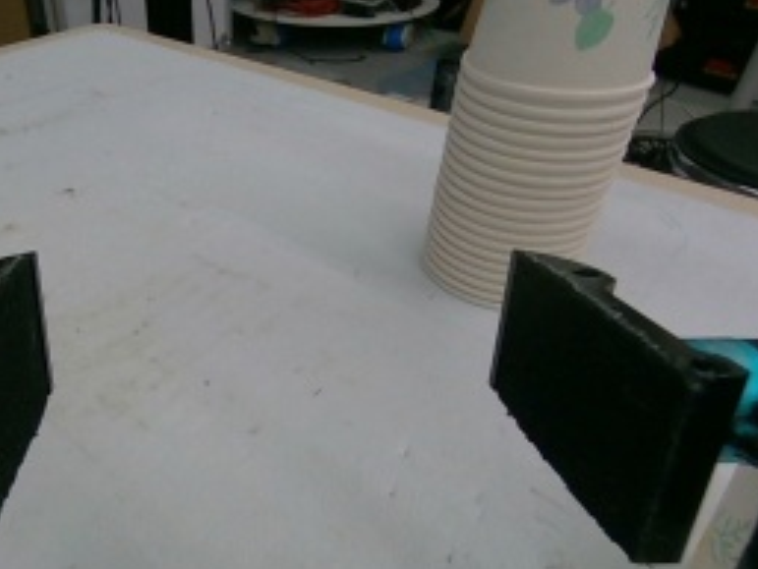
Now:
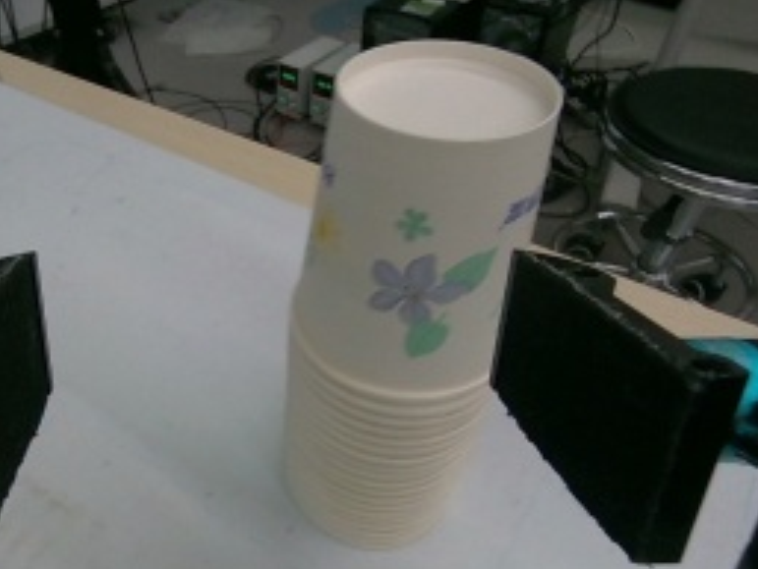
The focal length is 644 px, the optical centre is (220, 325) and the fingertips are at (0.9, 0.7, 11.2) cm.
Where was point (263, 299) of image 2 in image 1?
[390, 168]
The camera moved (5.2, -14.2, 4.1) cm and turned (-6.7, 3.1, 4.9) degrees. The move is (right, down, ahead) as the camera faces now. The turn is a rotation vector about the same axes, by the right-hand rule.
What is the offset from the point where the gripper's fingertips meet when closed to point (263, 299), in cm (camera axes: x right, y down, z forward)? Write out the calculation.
In image 1: (390, 168)
Lens distortion: small
Corrected for the turn = (390, 168) rotated by (6.7, -3.1, -4.9) degrees = (341, 75)
Shift in y = 75 - 299 = -224 px
Pixels from centre = 75 - 325 = -250 px
Depth = (focal length * move down - pixels from centre * move ahead) / shift = (644 * (-14.2) - (-250) * 4.1) / (-224) = (-9144.8 - (-1025)) / (-224) = -8119.8 / (-224) = 36.2 cm
Right of the camera = (x - centre x) * depth / focal length = (263 - 220) * 36.2 / 644 = 2.4 cm
Down from the camera = (y - centre y) * depth / focal length = (299 - 325) * 36.2 / 644 = -1.5 cm
From the fingertips = (right, down, depth) - fingertips = (2.4, -1.5, 36.2) - (0.9, 0.7, 11.2) = (1.5, -2.2, 25.0) cm
Would the fingertips close on that exact spot? no
